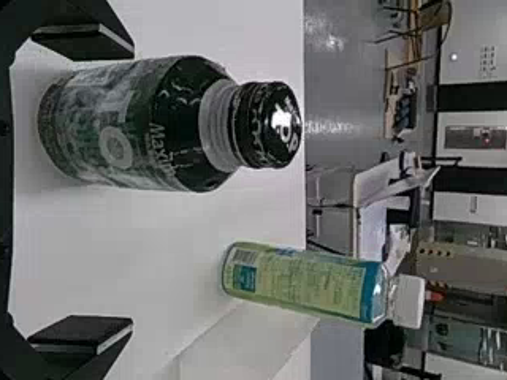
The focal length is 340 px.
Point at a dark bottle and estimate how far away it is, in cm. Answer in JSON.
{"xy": [132, 125], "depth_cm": 14.6}
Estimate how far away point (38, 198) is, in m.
0.179
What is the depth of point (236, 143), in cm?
14.5
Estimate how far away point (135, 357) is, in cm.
24.1
